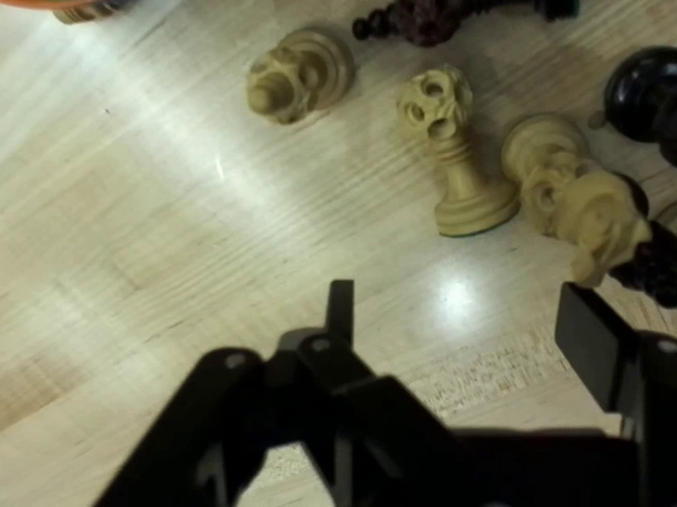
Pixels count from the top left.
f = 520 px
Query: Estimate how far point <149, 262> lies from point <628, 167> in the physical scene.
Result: 19.9 centimetres
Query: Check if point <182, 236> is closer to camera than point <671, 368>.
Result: no
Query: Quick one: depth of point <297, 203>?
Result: 20.9 centimetres
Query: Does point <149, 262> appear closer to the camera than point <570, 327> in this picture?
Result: no
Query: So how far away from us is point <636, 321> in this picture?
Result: 20.4 centimetres
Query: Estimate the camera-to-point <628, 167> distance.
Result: 17.8 centimetres
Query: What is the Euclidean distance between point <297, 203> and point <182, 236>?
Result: 5.5 centimetres
